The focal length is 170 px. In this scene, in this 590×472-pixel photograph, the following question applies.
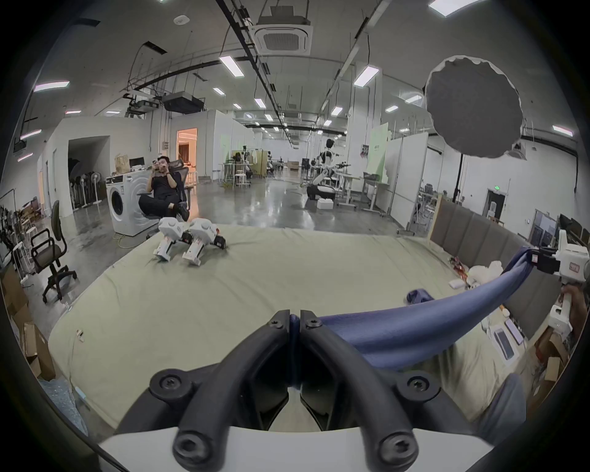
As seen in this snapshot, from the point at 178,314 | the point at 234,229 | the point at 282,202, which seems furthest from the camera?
the point at 282,202

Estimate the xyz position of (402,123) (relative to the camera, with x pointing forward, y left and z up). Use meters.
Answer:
(5.136, -4.272, 4.540)

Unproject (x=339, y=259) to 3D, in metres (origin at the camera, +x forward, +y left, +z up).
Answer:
(0.806, -0.207, -0.109)

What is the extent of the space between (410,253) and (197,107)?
7608 mm

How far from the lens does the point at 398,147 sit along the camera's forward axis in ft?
9.67

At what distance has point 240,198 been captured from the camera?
397.7 cm

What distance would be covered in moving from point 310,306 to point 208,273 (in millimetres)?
408

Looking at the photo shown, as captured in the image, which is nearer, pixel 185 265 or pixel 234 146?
pixel 185 265

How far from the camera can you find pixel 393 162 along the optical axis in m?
3.21

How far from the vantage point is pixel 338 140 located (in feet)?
20.70

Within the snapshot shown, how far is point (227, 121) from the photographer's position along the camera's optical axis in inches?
223.39

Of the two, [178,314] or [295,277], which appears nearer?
[178,314]

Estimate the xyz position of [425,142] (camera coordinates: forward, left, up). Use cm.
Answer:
(196.8, -203.9, 148.3)

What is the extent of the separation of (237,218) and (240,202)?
1075mm

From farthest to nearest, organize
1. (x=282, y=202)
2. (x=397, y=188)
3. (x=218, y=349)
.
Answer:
(x=282, y=202) → (x=397, y=188) → (x=218, y=349)

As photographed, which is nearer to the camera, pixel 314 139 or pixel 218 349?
pixel 218 349

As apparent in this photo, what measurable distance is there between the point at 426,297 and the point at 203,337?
74.8cm

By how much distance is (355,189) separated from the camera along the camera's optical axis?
5.09 m

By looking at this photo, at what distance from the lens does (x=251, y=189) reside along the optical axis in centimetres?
494.7

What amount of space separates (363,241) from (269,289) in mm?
685

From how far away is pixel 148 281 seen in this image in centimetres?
50.4

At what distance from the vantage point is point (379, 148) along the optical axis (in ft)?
11.31

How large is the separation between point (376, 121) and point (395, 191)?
347.5cm
